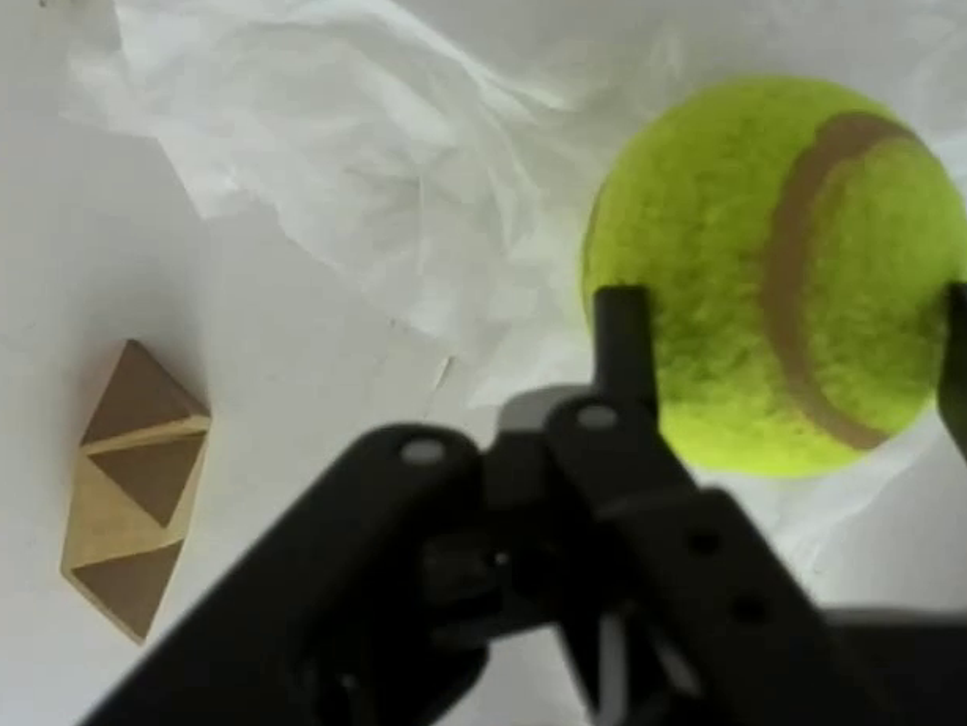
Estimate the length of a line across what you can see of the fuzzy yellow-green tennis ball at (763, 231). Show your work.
Physical size: about 5.8 cm
Endpoints: (689, 99), (882, 440)
Apparent size = sqrt((882 - 689)^2 + (440 - 99)^2) = 392 px
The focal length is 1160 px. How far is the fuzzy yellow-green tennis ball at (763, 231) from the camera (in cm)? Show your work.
Depth = focal length * physical size / apparent size = 1160 * 5.8 / 392 = 17.2 cm
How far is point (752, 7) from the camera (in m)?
0.215
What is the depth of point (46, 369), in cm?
25.4
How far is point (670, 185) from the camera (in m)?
0.169
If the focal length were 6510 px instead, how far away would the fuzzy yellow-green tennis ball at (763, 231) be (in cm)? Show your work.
Depth = focal length * physical size / apparent size = 6510 * 5.8 / 392 = 96.3 cm
